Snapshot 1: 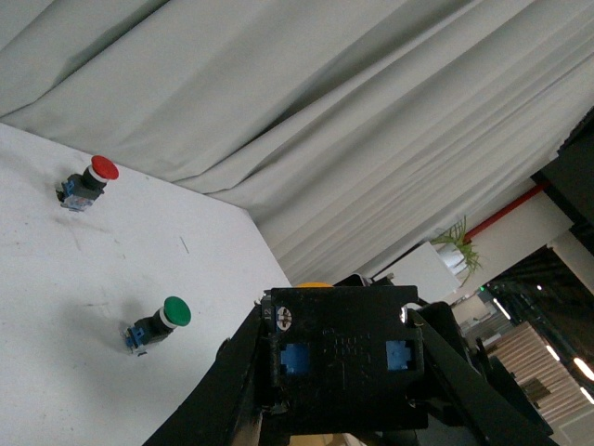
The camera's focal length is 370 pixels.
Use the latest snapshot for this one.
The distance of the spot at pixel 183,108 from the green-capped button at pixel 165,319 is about 13 inches.
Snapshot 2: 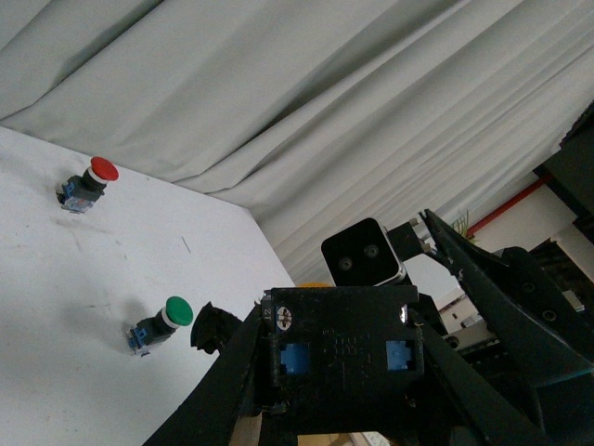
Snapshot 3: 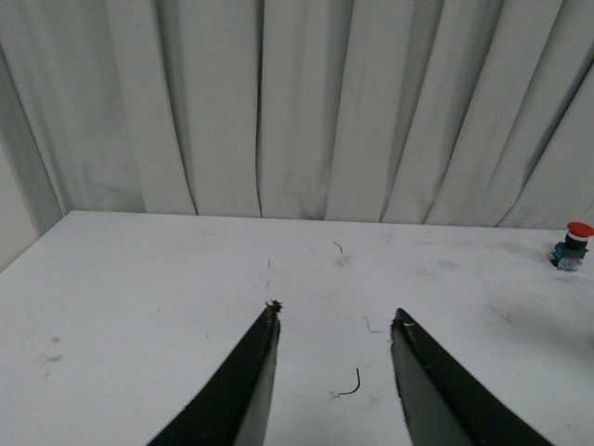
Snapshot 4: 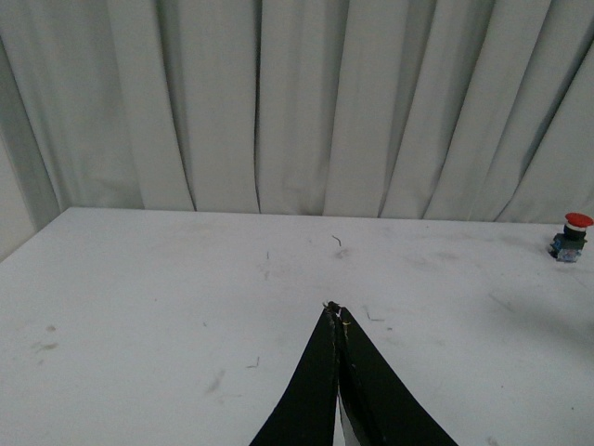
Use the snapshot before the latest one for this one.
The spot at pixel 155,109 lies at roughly 22 inches from the camera.
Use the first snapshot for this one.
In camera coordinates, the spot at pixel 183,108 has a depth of 23 inches.
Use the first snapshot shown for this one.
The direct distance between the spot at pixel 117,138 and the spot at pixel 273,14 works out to 12 inches.
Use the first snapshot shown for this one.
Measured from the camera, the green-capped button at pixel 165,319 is 16 inches away.
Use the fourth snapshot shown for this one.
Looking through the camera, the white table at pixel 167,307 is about 19 inches away.
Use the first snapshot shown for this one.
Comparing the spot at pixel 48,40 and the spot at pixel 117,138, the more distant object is the spot at pixel 117,138.
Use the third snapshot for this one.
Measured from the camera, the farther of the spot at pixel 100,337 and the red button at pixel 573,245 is the red button at pixel 573,245.
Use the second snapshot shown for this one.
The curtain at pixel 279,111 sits 28 inches from the camera.
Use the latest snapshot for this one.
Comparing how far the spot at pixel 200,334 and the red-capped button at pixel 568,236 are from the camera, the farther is the red-capped button at pixel 568,236.
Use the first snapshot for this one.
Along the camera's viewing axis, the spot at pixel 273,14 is 20 inches out.
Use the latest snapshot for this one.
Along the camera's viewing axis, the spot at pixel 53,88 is 22 inches out.
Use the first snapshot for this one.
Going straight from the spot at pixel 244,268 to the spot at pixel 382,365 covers 30 inches.
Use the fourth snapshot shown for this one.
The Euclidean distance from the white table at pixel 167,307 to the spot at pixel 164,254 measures 5 inches.
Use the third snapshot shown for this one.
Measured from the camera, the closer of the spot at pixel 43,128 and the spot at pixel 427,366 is the spot at pixel 427,366.
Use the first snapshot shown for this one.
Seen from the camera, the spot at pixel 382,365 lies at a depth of 3 inches.
